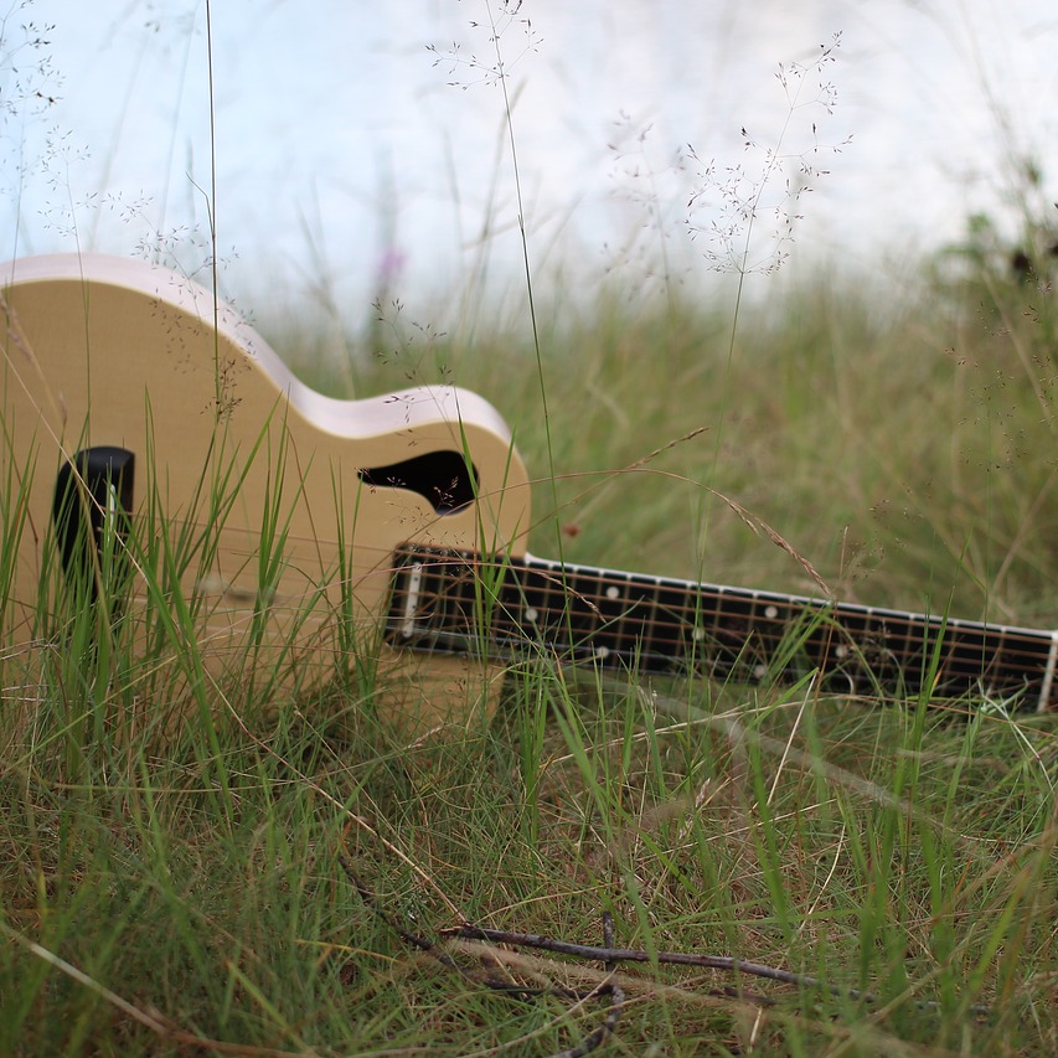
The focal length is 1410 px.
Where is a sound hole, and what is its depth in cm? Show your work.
Position in the image: (429, 480)
Edges: (361, 470), (474, 486)
Span in the image = √((474 − 361)² + (486 − 470)²) = 114 px
Physical span ≈ 8.2 cm
Distance = focal length × physical span ÷ span in the image = 1410 × 8.2 ÷ 114 = 101.4 cm
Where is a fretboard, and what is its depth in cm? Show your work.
Position in the image: (705, 628)
Edges: (395, 594), (1057, 666)
Span in the image = √((1057 − 395)² + (666 − 594)²) = 666 px
Physical span ≈ 47.3 cm
Distance = focal length × physical span ÷ span in the image = 1410 × 47.3 ÷ 666 = 100.1 cm
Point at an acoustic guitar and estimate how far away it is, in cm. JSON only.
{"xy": [324, 524], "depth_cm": 97.1}
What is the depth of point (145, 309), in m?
0.954
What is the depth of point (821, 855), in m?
0.830
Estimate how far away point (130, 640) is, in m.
0.827
